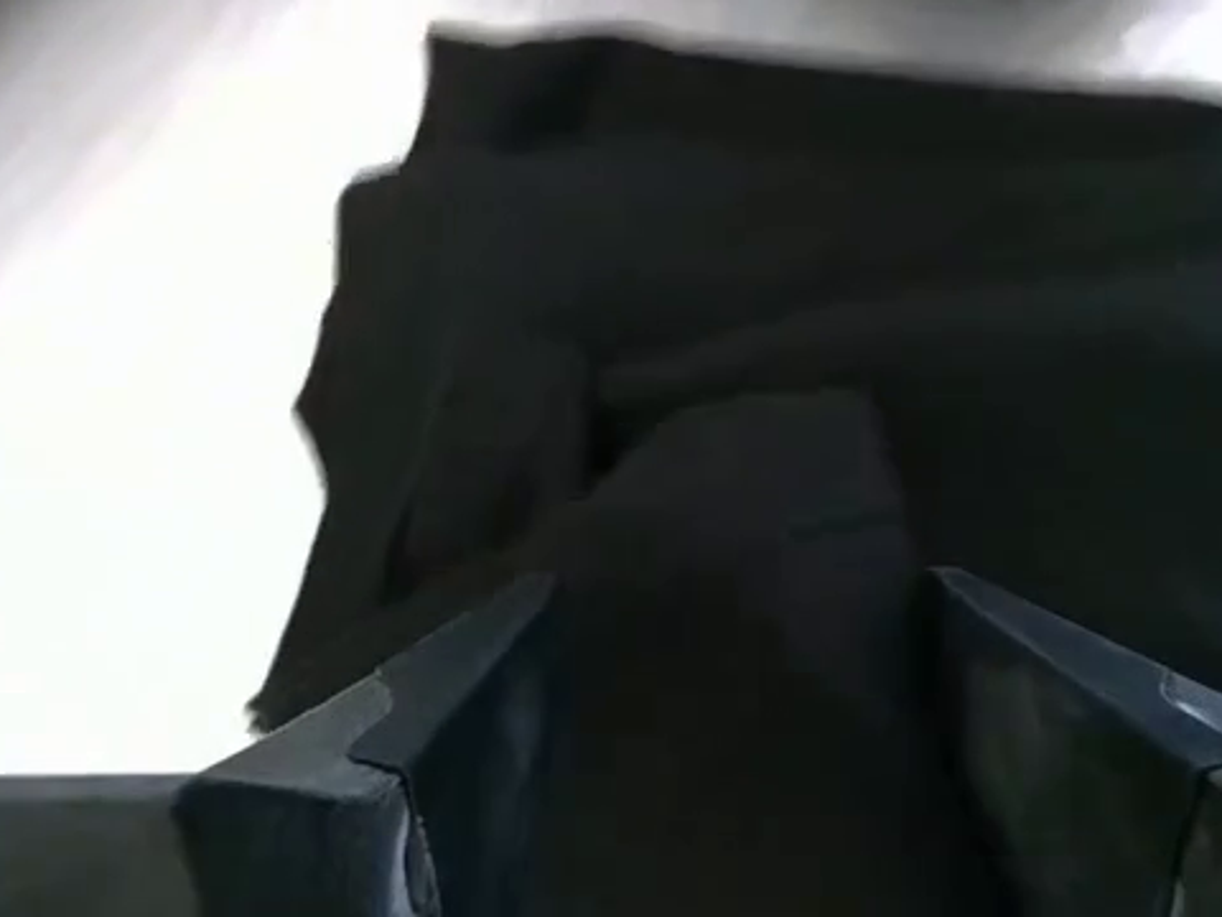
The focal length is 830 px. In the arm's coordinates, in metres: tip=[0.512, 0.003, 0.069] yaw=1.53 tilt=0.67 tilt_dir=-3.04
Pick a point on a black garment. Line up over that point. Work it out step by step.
Black garment: at (734, 538)
Where the gripper would land: (740, 610)
Offset right in the picture ≈ 0.000 m
Offset up in the picture ≈ 0.009 m
Picture right, in the arm's axes = (cos(yaw), sin(yaw)) = (cos(1.53), sin(1.53)) = (0.041, 0.999)
Picture up, in the arm's axes = (-sin(yaw), cos(yaw)) = (-0.999, 0.041)
Move = offset right · picture right + offset up · picture up = 0.000 · (0.041, 0.999) + 0.009 · (-0.999, 0.041) = (-0.009, 0.000) m
New position = tip + move = (0.512, 0.003) + (-0.009, 0.000) = (0.503, 0.003) m
Distance to move = √((-0.009)² + 0.000²) = 0.009 m
Lined up before moving (within 0.02 m)? 0.009 < 0.02, so yes
